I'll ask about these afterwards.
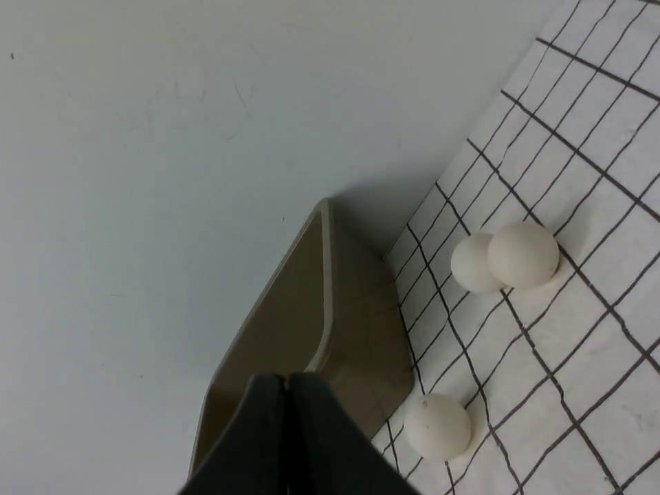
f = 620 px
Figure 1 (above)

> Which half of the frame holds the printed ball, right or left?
right
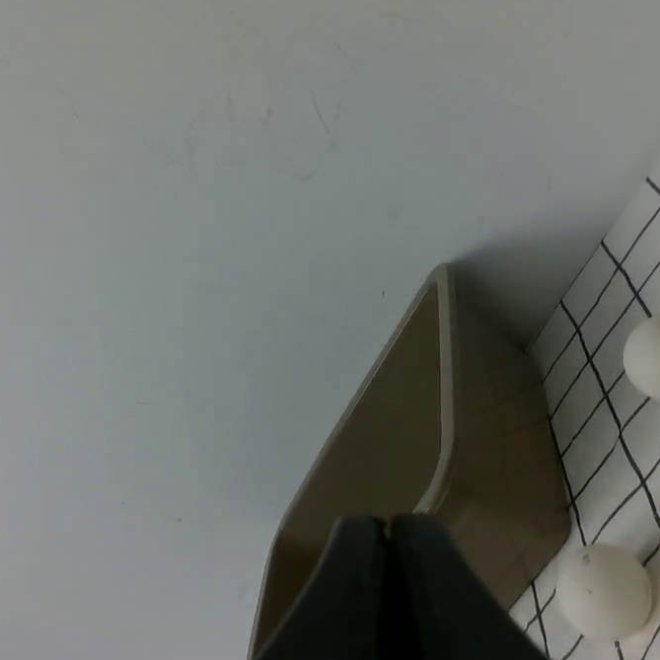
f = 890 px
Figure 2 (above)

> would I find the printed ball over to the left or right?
right
